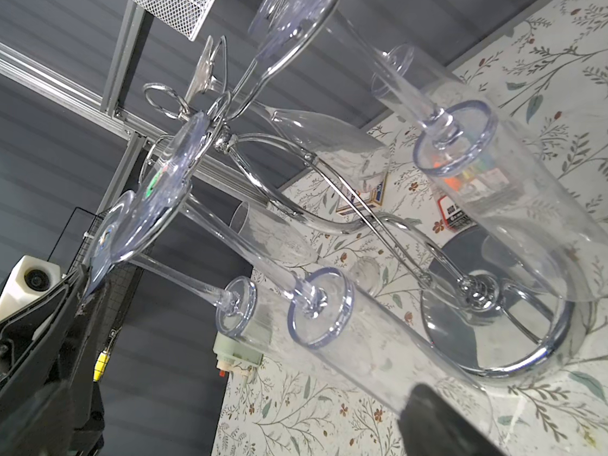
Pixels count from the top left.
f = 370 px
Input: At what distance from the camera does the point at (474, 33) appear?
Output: ~57.3 centimeters
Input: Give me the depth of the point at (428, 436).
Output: ~9.6 centimeters
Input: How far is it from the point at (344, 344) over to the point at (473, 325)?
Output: ~23.7 centimeters
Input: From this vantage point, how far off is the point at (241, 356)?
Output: ~68.2 centimeters
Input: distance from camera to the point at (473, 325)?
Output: ~39.0 centimeters
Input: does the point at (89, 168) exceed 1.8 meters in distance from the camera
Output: No
